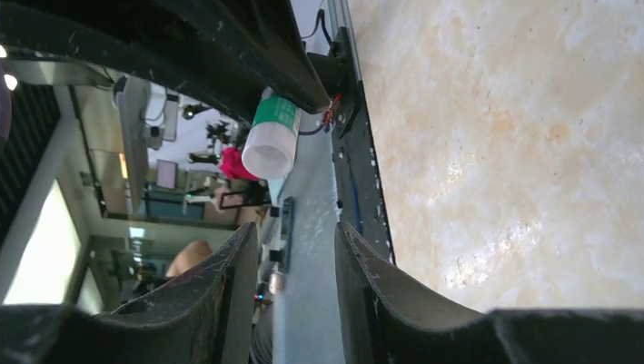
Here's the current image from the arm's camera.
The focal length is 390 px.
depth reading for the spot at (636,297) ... 178 millimeters
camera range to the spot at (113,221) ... 4506 millimeters
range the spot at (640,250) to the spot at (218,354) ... 192 millimeters
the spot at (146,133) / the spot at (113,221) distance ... 4084 millimeters
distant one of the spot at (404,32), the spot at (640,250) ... the spot at (404,32)
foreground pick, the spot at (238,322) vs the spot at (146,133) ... the spot at (238,322)
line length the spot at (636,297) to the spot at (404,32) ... 341 millimeters
